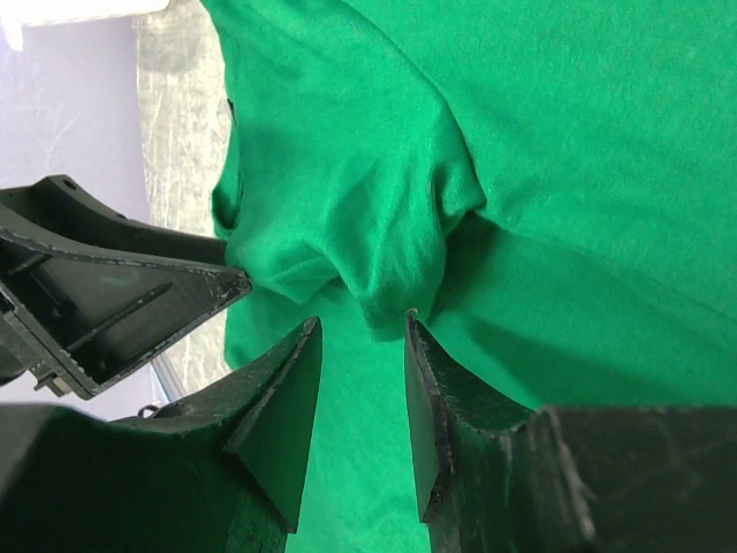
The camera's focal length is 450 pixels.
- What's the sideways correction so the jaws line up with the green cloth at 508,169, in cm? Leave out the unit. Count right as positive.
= +3.9
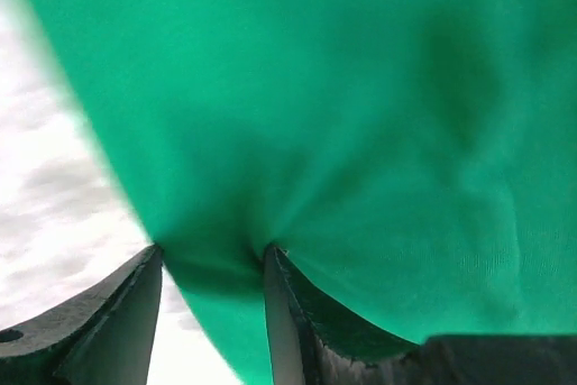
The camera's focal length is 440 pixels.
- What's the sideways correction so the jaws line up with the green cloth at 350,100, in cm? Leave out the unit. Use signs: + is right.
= +3.7
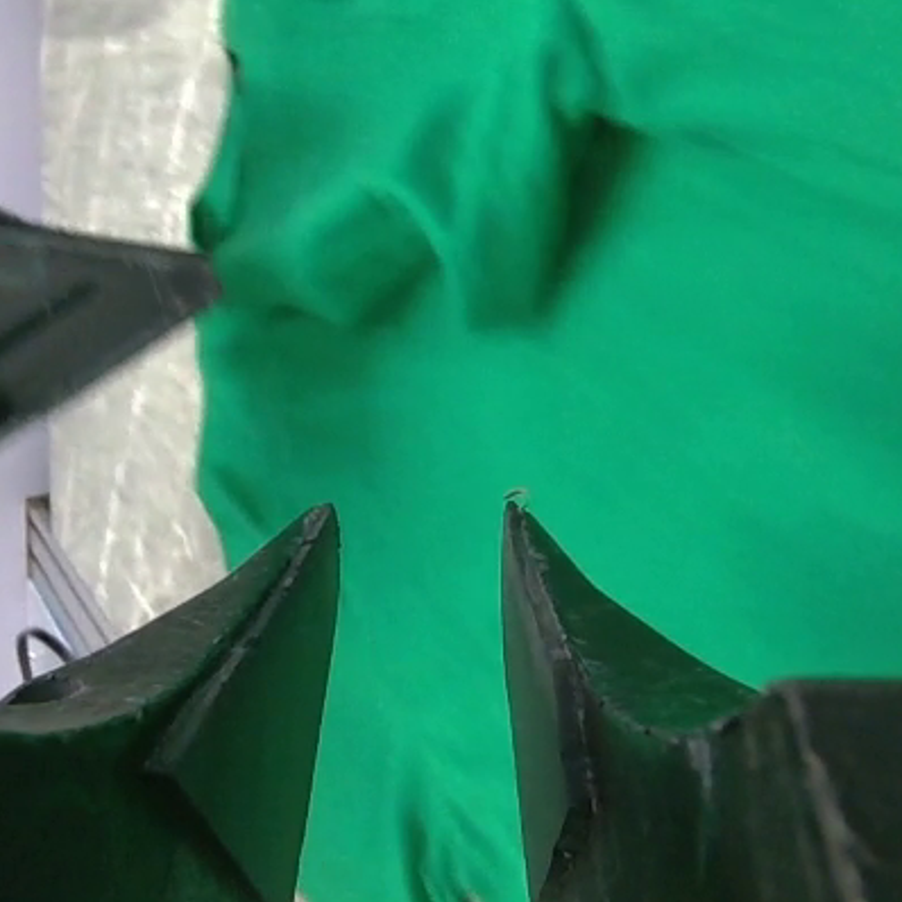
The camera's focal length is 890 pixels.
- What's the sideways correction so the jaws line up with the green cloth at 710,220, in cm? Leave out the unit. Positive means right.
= +6.0
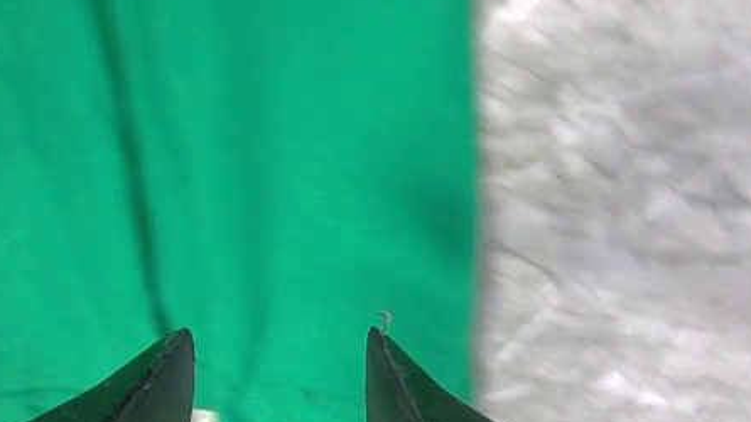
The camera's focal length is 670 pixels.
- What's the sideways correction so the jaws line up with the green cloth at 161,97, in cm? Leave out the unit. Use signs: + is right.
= -4.1
